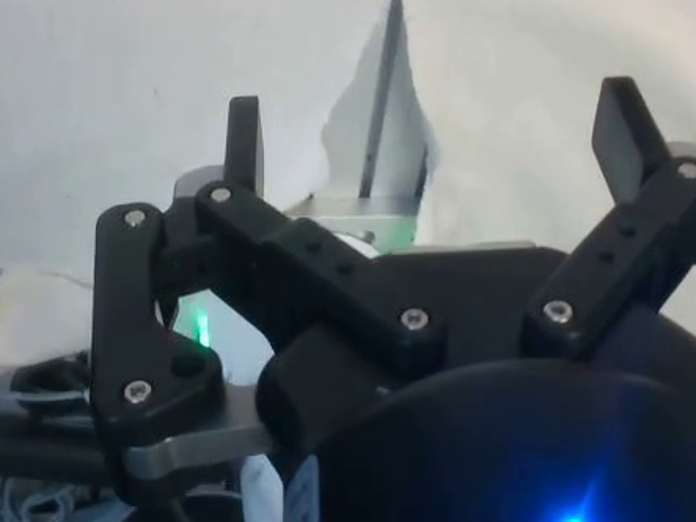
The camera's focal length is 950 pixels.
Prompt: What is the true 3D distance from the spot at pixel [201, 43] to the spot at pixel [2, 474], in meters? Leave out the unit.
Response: 0.412

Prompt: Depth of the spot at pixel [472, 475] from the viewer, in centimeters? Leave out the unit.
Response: 10.9

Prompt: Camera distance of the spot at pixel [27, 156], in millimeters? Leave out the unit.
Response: 591

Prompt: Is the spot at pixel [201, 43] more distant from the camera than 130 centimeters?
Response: no

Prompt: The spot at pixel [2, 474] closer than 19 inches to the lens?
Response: no

